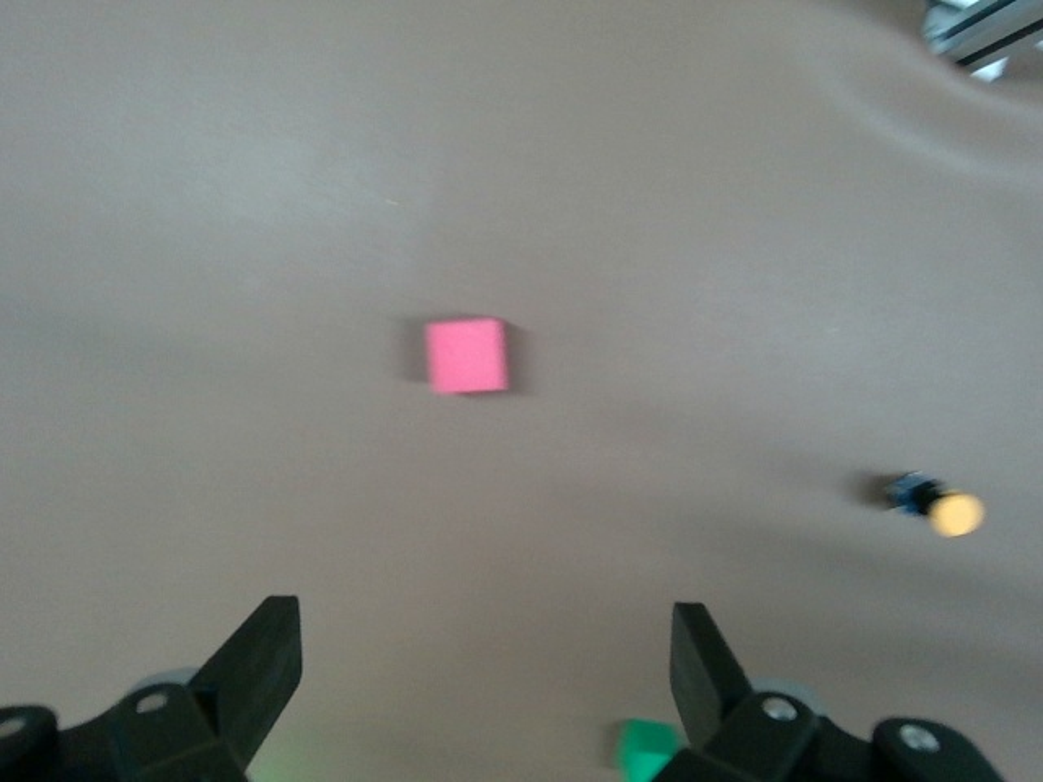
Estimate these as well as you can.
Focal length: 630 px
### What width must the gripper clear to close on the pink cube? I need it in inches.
2.5

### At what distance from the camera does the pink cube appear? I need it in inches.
21.3

